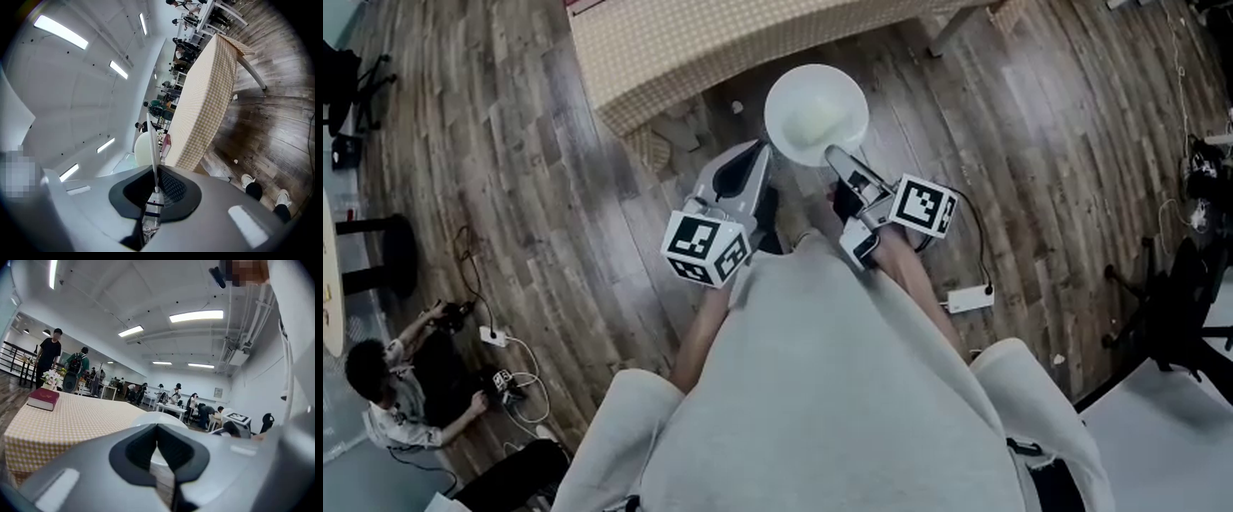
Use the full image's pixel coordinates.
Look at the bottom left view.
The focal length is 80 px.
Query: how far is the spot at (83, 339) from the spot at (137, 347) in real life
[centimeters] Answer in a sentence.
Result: The spot at (83, 339) lies at a distance from the spot at (137, 347) of about 279.1 cm.
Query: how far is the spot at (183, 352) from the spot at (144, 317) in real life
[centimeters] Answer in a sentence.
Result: The spot at (183, 352) lies at a distance from the spot at (144, 317) of about 241.8 cm.
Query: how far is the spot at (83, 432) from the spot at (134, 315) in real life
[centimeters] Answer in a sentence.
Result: The spot at (83, 432) lies at a distance from the spot at (134, 315) of about 362.8 cm.
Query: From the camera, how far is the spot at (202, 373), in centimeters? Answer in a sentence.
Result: The spot at (202, 373) is at a depth of 458.9 cm.
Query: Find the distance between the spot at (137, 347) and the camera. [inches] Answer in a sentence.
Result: From where the picture was taken, the spot at (137, 347) is about 173.9 in away.
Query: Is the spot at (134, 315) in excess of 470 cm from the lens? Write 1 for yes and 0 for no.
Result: 0
